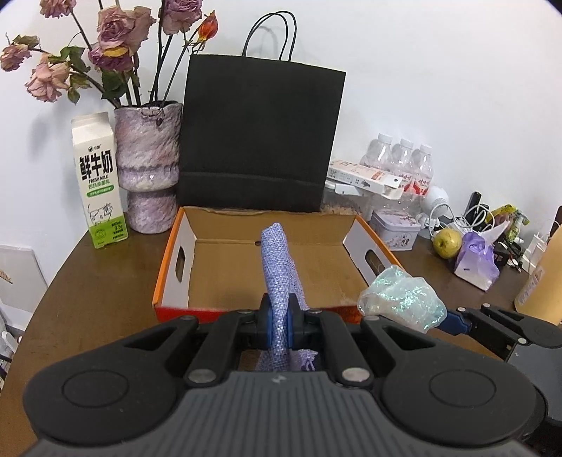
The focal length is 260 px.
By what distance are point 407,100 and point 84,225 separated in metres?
0.851

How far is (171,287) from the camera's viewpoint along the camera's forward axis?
0.294 meters

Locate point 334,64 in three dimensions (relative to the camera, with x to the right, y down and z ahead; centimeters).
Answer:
(11.2, -34.5, 44.4)

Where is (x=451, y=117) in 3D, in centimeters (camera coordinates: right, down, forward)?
(44.0, -30.0, 51.9)

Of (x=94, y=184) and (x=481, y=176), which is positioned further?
(x=481, y=176)

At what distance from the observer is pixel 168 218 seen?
1.545ft

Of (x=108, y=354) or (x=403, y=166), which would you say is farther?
(x=403, y=166)

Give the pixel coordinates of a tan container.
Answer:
(543,278)

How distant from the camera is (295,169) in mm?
436

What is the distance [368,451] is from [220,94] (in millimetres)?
430

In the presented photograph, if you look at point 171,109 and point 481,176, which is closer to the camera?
point 171,109

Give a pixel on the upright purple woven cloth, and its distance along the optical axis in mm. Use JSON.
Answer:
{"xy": [279, 267], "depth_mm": 145}

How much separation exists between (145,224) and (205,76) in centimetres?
28.5

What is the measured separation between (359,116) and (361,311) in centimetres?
46.7

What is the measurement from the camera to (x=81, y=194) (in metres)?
0.337

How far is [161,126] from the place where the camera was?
0.365 m

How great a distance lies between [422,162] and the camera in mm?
547

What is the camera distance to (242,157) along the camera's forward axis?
16.45 inches

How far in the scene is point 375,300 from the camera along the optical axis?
0.569 ft

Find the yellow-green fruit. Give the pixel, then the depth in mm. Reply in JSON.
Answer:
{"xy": [447, 243], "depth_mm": 504}
